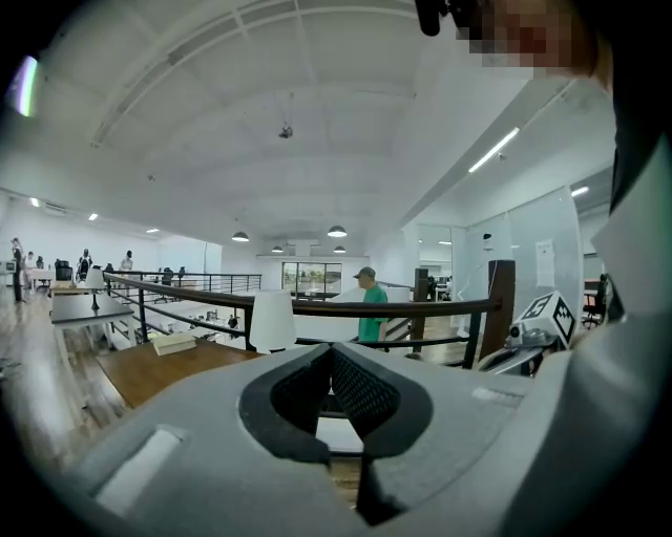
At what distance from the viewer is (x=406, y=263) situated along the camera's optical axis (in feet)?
10.58

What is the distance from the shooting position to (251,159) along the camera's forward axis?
2.88 m

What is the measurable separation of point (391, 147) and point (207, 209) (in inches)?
217.54

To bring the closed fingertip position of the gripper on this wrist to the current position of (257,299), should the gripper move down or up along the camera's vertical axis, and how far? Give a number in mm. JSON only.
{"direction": "down", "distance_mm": 52}

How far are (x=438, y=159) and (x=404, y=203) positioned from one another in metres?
1.11

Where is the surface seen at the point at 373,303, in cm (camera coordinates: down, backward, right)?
(20.0, -82.2, 20.9)

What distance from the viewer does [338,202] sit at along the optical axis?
4.87 meters

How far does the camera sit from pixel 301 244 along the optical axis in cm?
685.2

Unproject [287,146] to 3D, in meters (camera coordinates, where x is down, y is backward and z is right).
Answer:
(-2.385, -2.627, -0.929)

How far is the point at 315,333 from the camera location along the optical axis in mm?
2231

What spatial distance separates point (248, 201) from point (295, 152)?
2.62 m

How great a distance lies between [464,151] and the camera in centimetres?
91.7

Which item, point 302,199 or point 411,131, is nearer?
point 411,131

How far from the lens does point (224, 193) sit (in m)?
3.99

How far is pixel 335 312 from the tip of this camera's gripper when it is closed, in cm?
73.2

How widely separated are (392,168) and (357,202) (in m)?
2.01

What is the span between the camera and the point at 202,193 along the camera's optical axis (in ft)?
12.05

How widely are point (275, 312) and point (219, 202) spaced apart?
5617 mm

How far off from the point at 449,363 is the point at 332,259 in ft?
20.45

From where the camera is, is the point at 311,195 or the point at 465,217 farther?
the point at 311,195

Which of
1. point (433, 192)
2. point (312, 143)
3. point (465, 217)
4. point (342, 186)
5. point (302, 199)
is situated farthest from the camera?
point (302, 199)

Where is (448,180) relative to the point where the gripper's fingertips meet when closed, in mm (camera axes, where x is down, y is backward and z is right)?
(-964, -1236, 1209)

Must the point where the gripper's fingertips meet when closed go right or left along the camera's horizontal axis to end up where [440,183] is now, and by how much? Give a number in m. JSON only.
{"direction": "right", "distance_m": 1.149}

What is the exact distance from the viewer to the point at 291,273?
7.14m

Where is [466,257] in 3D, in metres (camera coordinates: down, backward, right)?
(-0.211, -3.100, 3.127)

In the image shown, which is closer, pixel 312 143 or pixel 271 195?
pixel 312 143

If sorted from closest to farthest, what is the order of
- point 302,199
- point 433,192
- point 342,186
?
1. point 433,192
2. point 342,186
3. point 302,199
